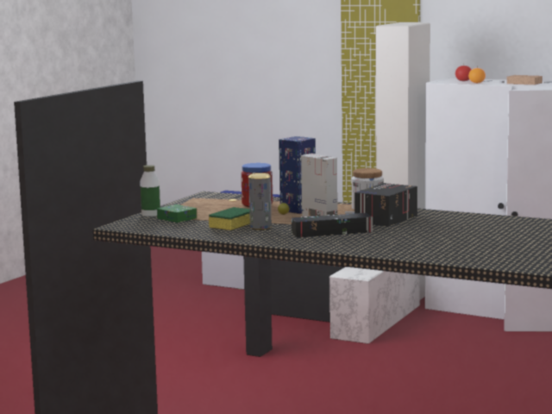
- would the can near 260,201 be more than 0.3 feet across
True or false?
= False.
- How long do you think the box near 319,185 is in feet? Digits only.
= 0.5
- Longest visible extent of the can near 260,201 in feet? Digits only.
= 0.5
